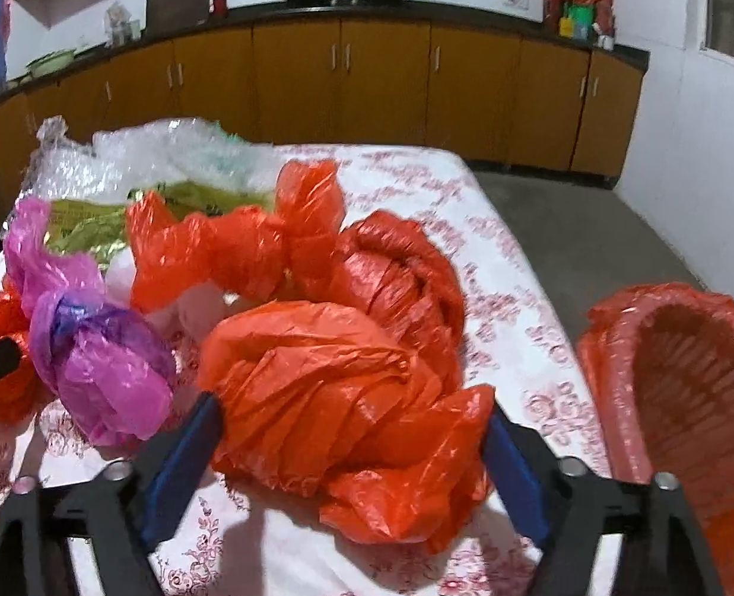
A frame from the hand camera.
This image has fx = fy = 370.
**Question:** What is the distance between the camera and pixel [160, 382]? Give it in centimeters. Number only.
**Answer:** 11.5

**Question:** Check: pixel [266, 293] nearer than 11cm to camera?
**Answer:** no

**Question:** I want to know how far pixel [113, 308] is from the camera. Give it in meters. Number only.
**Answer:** 0.123

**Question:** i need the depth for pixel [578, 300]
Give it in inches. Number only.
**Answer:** 39.6

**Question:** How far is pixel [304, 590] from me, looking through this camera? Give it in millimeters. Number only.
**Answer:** 100

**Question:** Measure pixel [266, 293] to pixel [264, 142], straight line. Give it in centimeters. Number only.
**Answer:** 161.1

